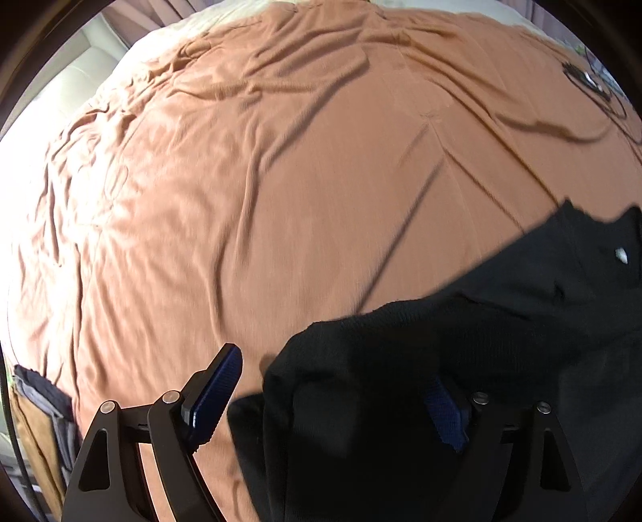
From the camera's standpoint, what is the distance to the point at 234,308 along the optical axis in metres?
0.145

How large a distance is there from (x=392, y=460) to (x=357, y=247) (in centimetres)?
11.7

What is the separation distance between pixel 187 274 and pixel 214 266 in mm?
26

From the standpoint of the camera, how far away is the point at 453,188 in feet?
0.462

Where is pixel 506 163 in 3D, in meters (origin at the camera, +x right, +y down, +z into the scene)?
(0.140, -0.088, 0.135)

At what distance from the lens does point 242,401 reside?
4.84 inches

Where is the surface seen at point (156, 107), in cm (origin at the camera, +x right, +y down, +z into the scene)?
(-26.0, -26.9, 25.3)

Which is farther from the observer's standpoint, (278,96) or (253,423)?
(278,96)

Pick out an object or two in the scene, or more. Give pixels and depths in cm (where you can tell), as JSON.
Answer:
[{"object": "orange bedspread", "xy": [281, 181], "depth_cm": 16.9}, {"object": "black sweater", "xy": [462, 361]}]

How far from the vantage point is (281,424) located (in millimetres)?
112

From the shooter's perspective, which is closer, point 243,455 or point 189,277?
point 243,455

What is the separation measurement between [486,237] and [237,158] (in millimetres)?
199

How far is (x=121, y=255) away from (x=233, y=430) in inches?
7.98

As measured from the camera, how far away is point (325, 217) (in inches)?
6.00

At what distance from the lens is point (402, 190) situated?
14.7cm

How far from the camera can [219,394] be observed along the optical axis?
0.080 metres

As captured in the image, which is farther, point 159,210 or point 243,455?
point 159,210

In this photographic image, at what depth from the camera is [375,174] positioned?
154mm
